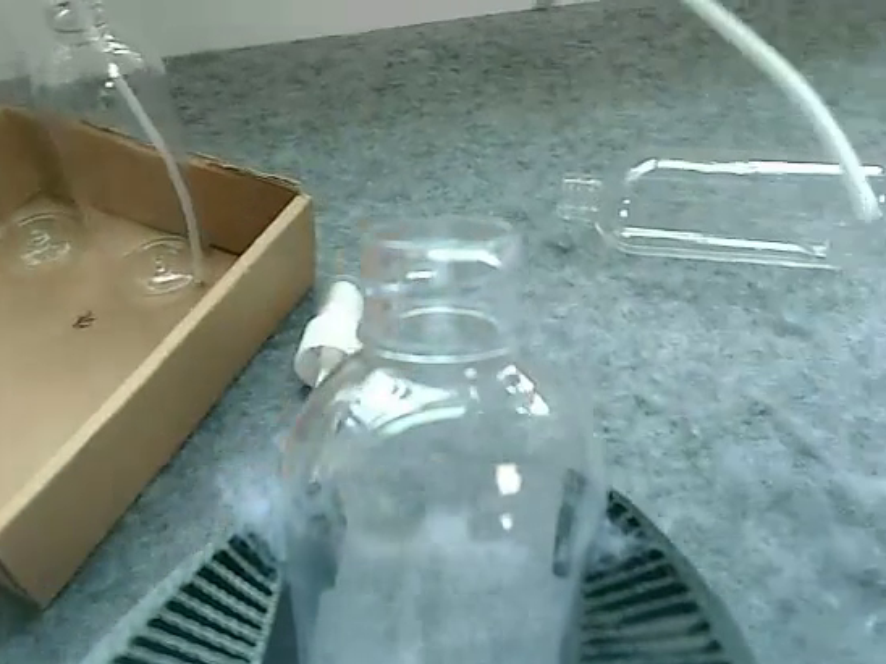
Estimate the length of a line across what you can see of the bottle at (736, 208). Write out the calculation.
Real span ≈ 12.1 cm
Edge pixels: (561, 196), (854, 217)
Span in the image = √((854 − 561)² + (217 − 196)²) = 294 px
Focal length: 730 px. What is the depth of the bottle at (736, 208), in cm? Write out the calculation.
Distance from the camera = focal length × real span / span in the image = 730 × 12.1 / 294 = 30.0 cm
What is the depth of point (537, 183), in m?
0.328
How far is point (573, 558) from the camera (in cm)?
10.9
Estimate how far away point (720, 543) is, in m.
0.214
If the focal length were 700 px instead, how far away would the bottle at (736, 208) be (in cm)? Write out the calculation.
Distance from the camera = focal length × real span / span in the image = 700 × 12.1 / 294 = 28.8 cm
